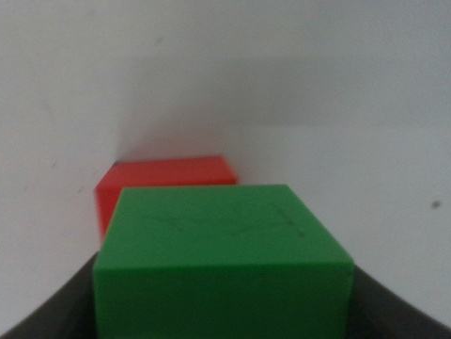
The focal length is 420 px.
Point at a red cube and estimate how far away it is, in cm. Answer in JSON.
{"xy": [197, 166], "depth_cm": 18.9}
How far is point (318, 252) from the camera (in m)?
0.098
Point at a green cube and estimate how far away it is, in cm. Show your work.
Position in the image: (223, 265)
Edge pixels: (95, 262), (351, 261)
Apparent size = sqrt((351 - 95)**2 + (262 - 261)**2) = 256 px
True size ~ 5.8 cm
Depth = focal length * true size / apparent size = 420 * 5.8 / 256 = 9.5 cm
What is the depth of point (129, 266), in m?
0.086
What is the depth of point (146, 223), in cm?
10.5
